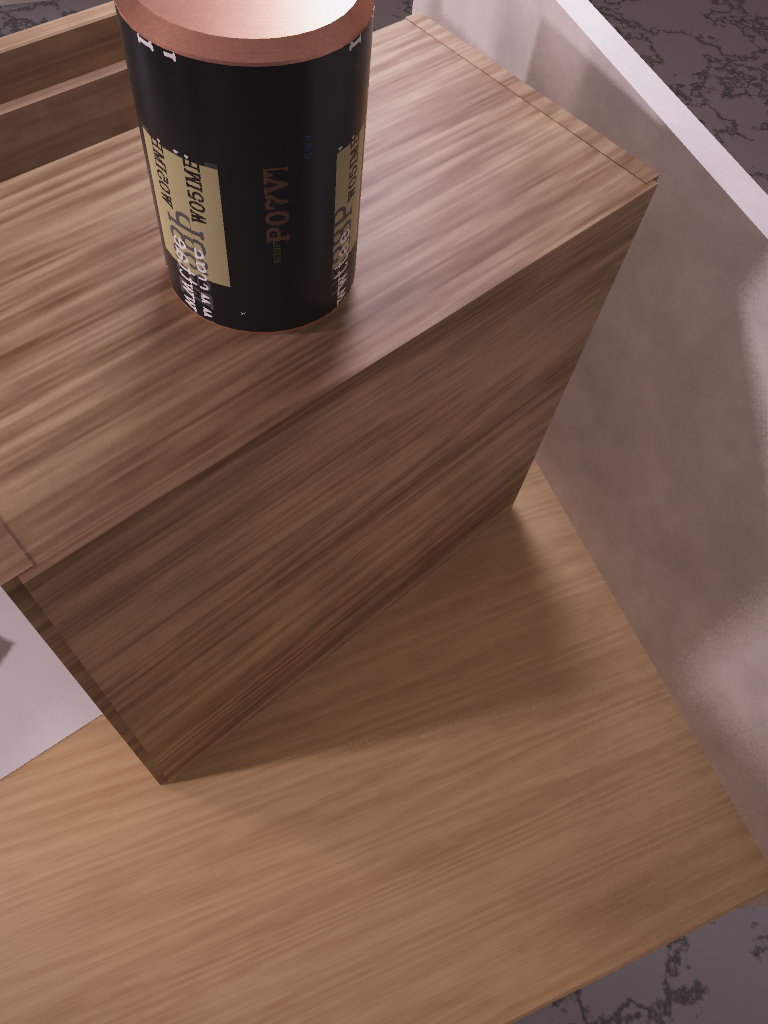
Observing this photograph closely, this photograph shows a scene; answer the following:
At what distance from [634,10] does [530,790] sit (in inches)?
98.64

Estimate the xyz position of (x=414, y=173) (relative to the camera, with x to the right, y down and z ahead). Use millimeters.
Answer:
(14, -154, 354)

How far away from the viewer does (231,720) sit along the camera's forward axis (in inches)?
19.50

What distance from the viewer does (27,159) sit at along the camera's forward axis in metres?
0.435

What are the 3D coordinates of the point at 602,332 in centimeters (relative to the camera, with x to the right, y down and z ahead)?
(14.5, -11.9, 51.4)

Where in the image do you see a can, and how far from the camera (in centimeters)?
[253, 150], 22.6 centimeters

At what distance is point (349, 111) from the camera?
0.767ft

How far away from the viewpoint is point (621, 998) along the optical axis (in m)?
1.008

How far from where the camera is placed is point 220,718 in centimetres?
47.6

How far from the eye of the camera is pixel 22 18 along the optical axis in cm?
199.0

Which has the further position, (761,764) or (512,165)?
(761,764)

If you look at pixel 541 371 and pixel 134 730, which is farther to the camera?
pixel 541 371

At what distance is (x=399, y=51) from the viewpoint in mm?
403

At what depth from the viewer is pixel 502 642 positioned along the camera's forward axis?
57.0cm

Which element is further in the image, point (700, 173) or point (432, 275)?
point (700, 173)

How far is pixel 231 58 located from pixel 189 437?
0.387ft

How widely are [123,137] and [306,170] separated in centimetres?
15.8

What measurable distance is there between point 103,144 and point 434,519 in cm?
27.6
